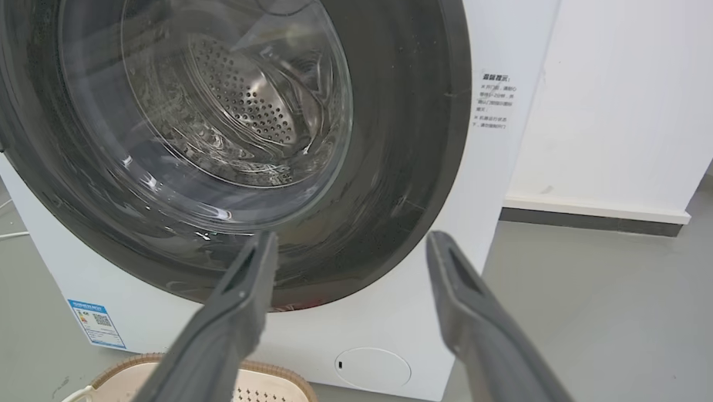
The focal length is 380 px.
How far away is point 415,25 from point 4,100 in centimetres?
42.5

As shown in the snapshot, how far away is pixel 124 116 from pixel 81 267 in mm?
261

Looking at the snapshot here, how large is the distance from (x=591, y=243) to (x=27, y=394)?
128.0 cm

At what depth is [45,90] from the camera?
38.6 cm

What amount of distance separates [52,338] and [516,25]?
0.918 metres

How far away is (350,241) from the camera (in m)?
0.401

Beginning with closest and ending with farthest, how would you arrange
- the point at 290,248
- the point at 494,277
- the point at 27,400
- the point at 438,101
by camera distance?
the point at 438,101 < the point at 290,248 < the point at 27,400 < the point at 494,277

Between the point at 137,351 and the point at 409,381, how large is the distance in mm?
470

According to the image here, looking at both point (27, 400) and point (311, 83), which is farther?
point (27, 400)

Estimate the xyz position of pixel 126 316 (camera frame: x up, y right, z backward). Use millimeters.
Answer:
(-185, -371, -589)

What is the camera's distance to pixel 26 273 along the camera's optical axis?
0.855 m

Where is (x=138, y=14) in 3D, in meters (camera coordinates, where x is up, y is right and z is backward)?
(0.187, -0.218, -0.378)

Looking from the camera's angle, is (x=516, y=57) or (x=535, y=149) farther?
(x=535, y=149)

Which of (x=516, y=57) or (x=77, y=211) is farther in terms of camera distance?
(x=77, y=211)

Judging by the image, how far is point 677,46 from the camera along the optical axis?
81.0cm

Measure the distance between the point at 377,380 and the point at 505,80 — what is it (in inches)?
18.46

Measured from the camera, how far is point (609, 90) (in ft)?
2.869

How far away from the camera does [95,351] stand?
0.680 m

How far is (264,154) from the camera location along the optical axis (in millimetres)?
456

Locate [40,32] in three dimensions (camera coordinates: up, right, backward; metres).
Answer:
(0.164, -0.307, -0.359)

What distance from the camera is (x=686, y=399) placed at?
64.5cm

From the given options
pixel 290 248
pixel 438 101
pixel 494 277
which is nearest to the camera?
pixel 438 101

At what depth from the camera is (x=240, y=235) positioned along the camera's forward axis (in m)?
0.443
